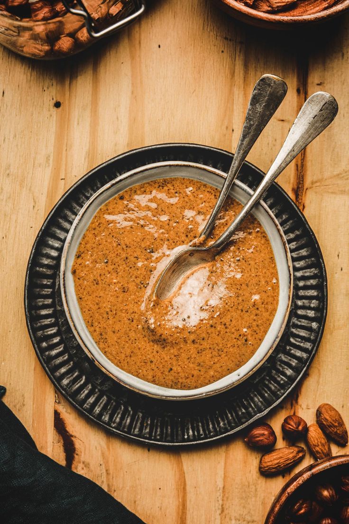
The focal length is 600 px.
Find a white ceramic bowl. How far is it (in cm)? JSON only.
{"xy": [211, 180], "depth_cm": 29.8}
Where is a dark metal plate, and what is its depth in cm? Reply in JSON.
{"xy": [152, 409], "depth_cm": 30.9}
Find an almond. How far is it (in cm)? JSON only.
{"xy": [280, 459], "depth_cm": 31.0}
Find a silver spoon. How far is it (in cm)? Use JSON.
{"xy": [288, 152], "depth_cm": 29.2}
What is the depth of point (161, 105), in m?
0.323
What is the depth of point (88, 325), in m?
0.296
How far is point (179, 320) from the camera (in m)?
0.292
